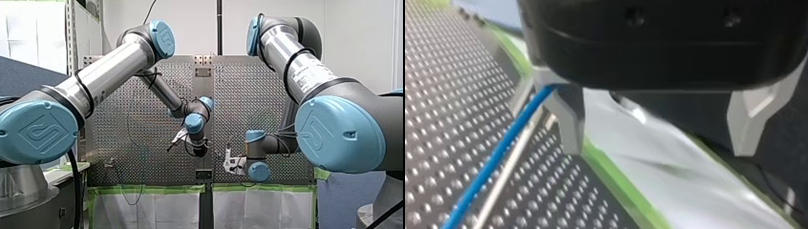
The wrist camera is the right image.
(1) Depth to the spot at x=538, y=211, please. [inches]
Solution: About 14.2 in.
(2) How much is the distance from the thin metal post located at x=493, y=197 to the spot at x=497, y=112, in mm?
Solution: roughly 257 mm
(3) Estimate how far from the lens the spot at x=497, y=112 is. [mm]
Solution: Looks like 496 mm.
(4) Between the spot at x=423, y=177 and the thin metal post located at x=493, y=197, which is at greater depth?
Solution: Probably the spot at x=423, y=177.
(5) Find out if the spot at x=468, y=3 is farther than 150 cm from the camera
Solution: no
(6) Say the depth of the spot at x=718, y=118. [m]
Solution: Roughly 0.934 m from the viewpoint.
